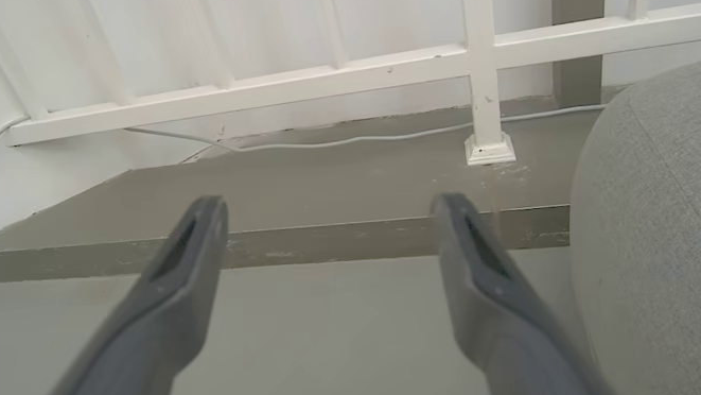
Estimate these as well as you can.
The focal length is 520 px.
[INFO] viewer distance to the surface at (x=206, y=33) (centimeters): 74.8
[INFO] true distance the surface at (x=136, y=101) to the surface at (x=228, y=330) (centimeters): 41.6
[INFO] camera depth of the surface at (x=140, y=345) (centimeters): 7.3
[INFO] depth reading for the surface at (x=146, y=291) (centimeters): 8.2
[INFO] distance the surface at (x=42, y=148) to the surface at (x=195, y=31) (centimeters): 37.1
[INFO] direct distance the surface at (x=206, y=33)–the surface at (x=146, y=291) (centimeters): 73.7
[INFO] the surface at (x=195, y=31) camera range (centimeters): 99.9
